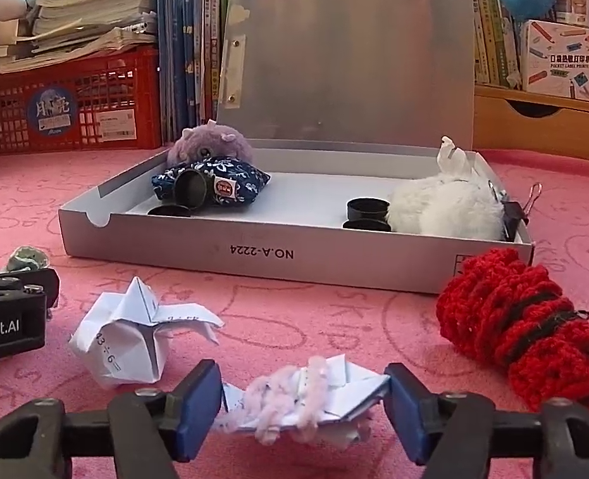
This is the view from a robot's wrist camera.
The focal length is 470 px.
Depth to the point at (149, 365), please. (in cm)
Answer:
17.4 centimetres
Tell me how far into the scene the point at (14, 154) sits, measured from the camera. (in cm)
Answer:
67.1 centimetres
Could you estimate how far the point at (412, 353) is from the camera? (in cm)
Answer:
20.6 centimetres
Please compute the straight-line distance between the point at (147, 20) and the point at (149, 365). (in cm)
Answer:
52.3 centimetres
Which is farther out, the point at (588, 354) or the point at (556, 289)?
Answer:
the point at (556, 289)
